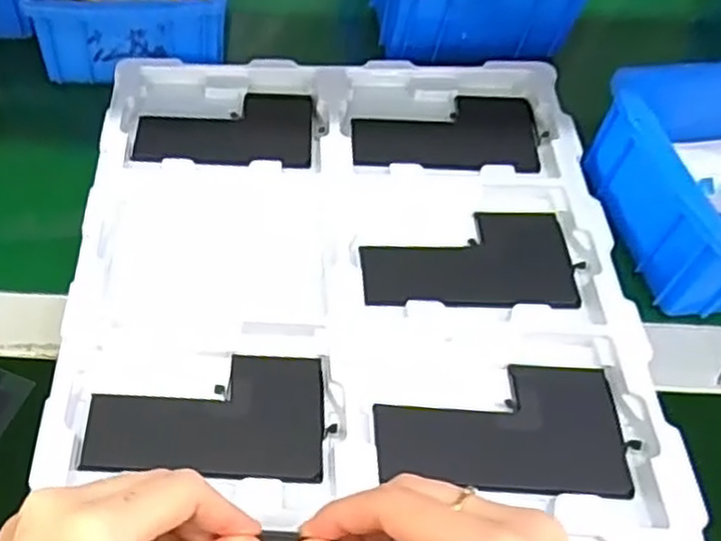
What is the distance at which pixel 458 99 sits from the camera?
1.597 feet

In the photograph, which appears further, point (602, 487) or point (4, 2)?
point (4, 2)

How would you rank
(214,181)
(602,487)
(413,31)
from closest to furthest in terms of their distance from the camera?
(602,487)
(214,181)
(413,31)

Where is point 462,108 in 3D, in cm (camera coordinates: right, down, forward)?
(5.7, -9.7, 48.1)

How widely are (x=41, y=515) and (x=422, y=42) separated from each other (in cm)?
43.0

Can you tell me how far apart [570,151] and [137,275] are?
10.10 inches

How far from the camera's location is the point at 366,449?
30.6 centimetres

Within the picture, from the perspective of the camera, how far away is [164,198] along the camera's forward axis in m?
0.389

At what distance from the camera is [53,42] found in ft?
1.494

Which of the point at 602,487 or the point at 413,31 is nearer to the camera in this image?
the point at 602,487

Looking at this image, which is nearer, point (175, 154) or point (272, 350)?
point (272, 350)

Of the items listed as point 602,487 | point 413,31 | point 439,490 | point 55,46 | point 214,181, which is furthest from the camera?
point 413,31

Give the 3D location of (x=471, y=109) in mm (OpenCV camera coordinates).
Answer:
(62, -97, 482)

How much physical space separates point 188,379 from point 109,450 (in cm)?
5.1

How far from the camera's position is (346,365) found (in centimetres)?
33.4

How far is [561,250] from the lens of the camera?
1.351 feet

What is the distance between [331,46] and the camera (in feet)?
2.213

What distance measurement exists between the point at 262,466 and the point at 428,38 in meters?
0.346

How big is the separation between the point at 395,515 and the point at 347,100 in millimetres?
303

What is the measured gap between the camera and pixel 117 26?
1.507 feet

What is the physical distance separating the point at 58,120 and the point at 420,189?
0.322 m

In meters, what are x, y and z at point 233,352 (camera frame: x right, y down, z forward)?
(-0.062, 0.040, 0.333)

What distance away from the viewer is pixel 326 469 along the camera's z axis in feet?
0.987
